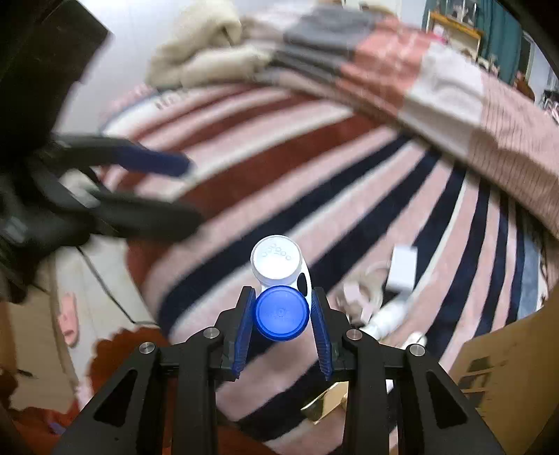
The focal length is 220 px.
I'm trying to figure out if the striped blanket at (314,182) or the small white bottle at (388,317) is closer to the camera. Which?
=> the small white bottle
Camera distance of the spot at pixel (225,75), in m? Roughly is fine.
=> 0.46 meters
Is the spot at pixel (325,261) less than 0.5 meters out from the lens?
=> yes
